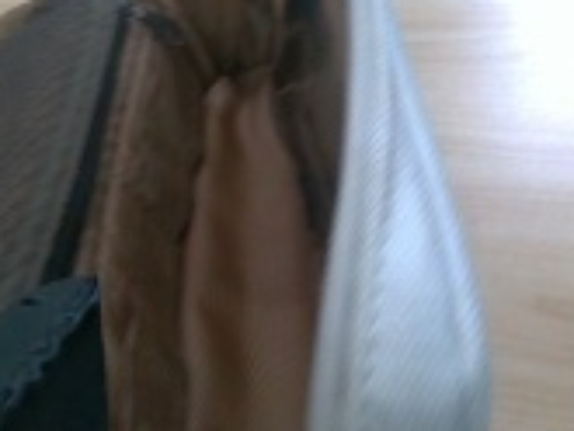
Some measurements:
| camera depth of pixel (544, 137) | 26 cm |
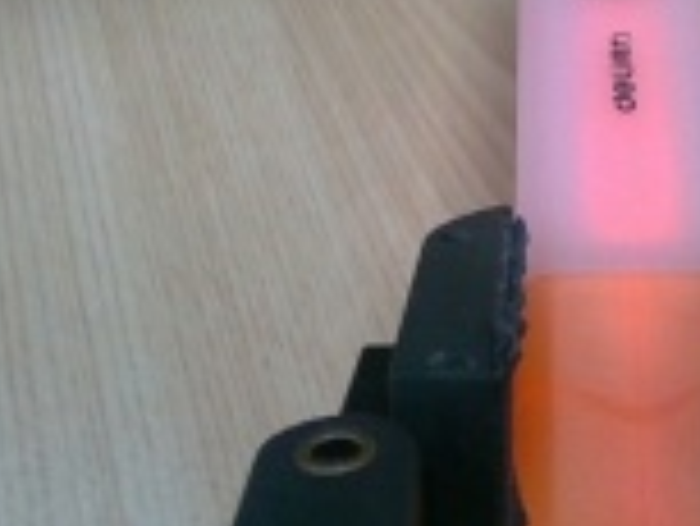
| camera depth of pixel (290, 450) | 7 cm |
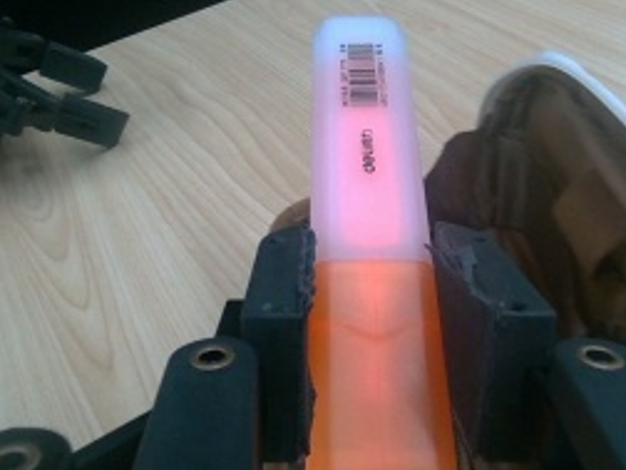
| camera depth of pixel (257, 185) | 31 cm |
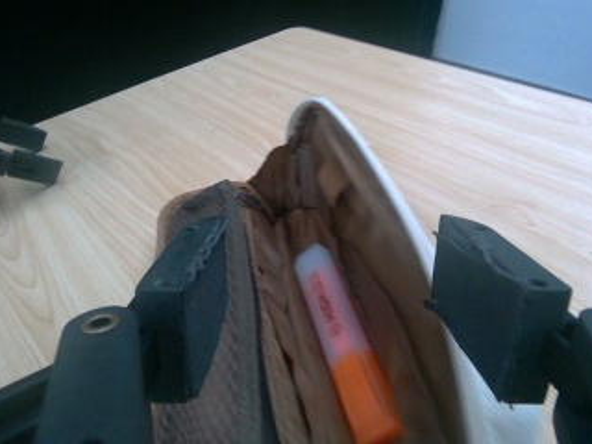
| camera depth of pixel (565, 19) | 144 cm |
